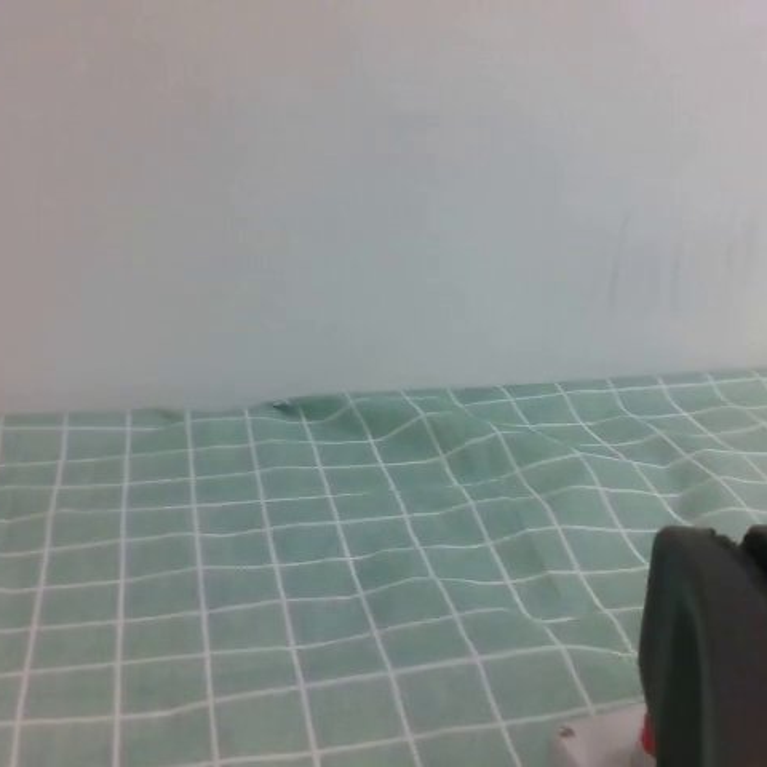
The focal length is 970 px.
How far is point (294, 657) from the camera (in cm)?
53.7
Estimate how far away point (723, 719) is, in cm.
7.6
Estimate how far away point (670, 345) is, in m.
0.875
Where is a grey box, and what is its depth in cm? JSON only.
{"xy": [579, 743], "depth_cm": 39.4}
